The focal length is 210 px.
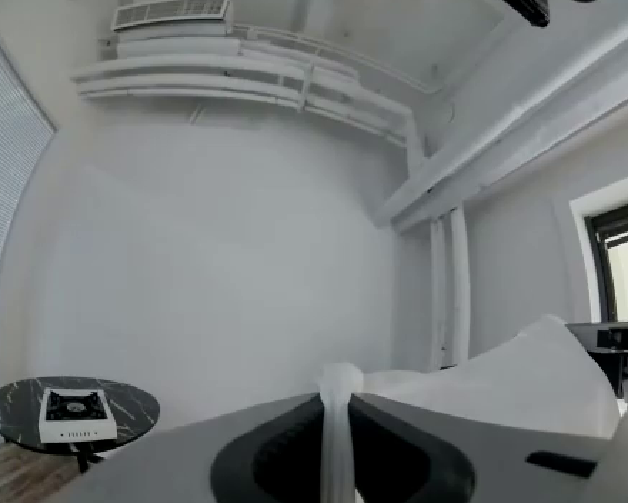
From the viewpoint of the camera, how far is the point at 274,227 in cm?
147.9

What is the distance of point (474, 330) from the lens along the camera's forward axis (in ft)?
3.549

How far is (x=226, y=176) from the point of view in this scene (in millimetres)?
1532

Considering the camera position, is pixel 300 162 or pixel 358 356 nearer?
pixel 358 356

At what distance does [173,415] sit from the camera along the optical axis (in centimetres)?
95.2

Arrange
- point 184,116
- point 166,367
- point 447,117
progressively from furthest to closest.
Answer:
1. point 184,116
2. point 447,117
3. point 166,367

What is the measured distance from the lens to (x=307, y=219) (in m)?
1.556

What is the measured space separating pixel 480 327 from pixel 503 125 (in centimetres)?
110.9

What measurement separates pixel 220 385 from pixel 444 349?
136.4cm

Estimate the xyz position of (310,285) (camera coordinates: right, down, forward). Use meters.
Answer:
(-0.025, 0.220, 1.403)

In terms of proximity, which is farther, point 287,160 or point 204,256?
point 287,160

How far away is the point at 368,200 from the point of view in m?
1.742

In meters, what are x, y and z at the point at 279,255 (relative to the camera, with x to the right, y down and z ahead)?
(-0.231, 0.021, 1.423)

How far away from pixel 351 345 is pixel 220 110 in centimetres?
221.8

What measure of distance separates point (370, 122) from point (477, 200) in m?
1.002

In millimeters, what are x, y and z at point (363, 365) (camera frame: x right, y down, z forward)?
(328, 763, 1293)

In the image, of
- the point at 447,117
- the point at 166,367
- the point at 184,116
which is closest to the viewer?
the point at 166,367

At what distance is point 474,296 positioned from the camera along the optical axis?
1.159m

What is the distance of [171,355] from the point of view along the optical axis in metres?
1.079

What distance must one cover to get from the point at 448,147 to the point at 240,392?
1746 millimetres

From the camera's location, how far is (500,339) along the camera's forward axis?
89.4 cm

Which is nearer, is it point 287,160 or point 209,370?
point 209,370

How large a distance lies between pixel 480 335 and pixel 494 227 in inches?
27.18
